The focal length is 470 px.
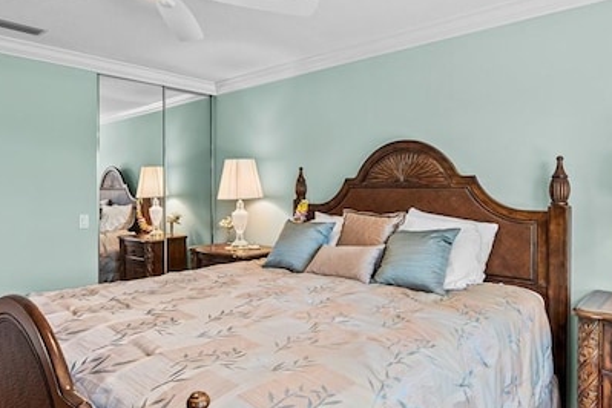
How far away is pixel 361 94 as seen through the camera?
371cm

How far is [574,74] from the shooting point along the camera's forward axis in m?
2.59

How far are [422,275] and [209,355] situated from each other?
1.28 m

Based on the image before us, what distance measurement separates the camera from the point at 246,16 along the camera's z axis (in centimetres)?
306

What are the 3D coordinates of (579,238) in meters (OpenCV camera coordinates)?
(1.57, 0.19, 2.61)

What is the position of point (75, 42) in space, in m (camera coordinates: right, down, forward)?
(-1.80, -1.28, 3.67)

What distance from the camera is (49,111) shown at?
3941mm

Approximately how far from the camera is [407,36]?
330 cm

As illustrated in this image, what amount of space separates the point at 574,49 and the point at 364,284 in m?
1.85

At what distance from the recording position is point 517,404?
2.12 meters

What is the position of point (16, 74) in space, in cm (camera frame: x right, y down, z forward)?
(-229, -104, 376)

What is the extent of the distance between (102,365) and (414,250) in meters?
1.63

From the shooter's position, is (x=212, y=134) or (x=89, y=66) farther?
(x=212, y=134)

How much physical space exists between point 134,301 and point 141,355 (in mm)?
807

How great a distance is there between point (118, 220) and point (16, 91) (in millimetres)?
1348

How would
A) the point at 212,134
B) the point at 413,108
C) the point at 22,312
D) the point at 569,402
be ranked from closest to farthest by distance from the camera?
the point at 22,312 → the point at 569,402 → the point at 413,108 → the point at 212,134

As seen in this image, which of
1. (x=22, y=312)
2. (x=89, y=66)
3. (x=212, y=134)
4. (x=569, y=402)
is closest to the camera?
(x=22, y=312)

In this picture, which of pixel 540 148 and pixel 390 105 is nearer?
pixel 540 148

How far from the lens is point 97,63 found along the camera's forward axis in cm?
412

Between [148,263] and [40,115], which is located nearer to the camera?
[40,115]

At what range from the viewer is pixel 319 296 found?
2.46 meters

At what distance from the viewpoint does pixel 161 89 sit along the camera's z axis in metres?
4.67

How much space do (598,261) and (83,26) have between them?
366 cm
